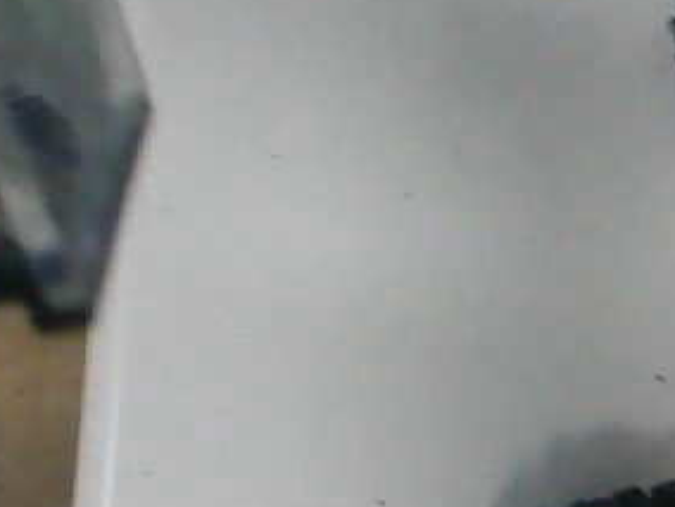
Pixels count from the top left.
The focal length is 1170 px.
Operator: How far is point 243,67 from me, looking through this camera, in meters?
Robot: 0.375 meters
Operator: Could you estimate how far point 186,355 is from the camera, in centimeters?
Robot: 34.1 centimeters
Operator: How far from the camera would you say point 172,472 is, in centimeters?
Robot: 32.8 centimeters
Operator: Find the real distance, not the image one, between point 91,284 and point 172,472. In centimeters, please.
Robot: 15.2 centimeters
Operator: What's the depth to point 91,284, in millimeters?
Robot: 187 millimeters
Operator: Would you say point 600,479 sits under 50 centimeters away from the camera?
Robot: yes
